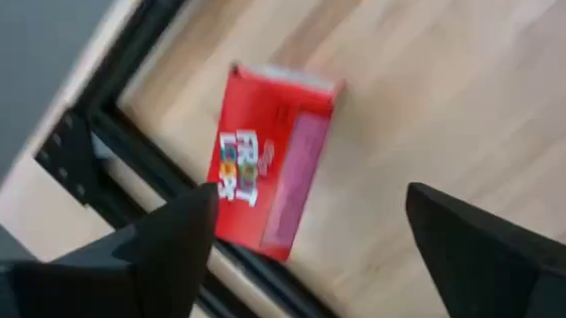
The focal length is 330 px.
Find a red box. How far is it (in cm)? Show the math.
Location: (279, 100)
Endpoints: (216, 144), (313, 173)
Size in pixels = √((313 - 216)² + (173 - 144)²) = 101 px
True size ≈ 4.0 cm
Depth = focal length · true size / size in pixels = 330 · 4.0 / 101 = 13.1 cm
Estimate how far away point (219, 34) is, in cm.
24.6
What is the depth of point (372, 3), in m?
0.222
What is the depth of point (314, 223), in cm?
26.3
